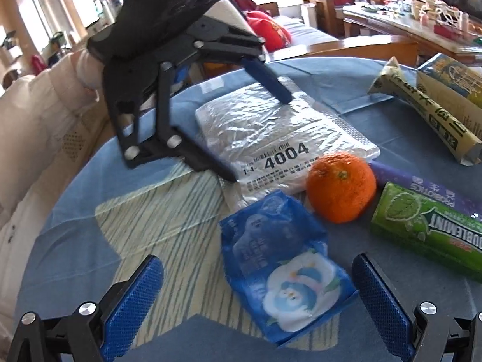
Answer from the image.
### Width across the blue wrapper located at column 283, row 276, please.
Something like 5.0 cm.

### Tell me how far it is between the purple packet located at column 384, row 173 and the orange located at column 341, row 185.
Just about 4.0 cm.

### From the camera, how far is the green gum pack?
9.9 cm, roughly.

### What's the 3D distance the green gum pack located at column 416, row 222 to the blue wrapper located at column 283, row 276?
Close to 7.1 cm.

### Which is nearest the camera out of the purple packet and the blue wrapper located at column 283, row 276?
The blue wrapper is the nearer one.

